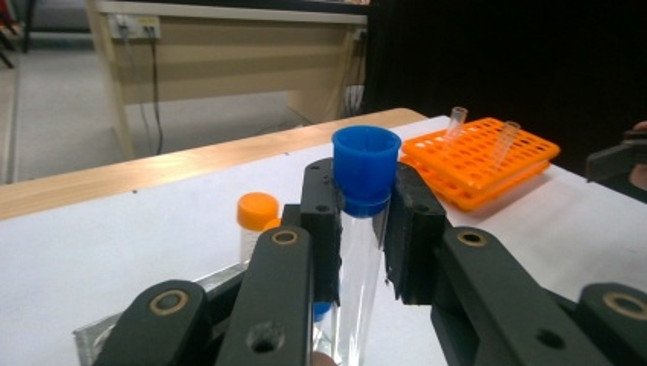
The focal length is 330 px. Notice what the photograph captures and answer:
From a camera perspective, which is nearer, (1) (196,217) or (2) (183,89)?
(1) (196,217)

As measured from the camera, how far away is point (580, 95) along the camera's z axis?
0.940 m

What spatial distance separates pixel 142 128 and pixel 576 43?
63.86 inches

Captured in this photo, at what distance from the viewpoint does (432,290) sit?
0.084 meters

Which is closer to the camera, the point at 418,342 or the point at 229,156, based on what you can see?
the point at 418,342

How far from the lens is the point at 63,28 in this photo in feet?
10.013

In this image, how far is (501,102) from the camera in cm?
115.5

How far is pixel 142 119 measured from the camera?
4.760ft

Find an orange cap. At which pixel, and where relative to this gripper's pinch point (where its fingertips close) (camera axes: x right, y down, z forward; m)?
(257, 214), offset (-0.042, 0.013, 0.051)

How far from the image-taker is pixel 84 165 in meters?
1.545

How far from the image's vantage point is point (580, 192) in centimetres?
48.9

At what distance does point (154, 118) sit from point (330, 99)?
987 mm

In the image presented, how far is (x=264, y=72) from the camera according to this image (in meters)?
1.657

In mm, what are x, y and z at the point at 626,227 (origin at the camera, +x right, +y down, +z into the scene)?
(392, 58, 425)

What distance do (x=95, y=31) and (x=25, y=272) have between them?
56.19 inches

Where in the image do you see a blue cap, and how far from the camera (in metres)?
[366, 162], 0.089 metres

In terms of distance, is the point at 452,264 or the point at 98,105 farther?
the point at 98,105

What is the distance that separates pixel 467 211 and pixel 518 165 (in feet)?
0.322

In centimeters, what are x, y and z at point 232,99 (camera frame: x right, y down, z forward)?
(-64.9, -59.8, 237.5)
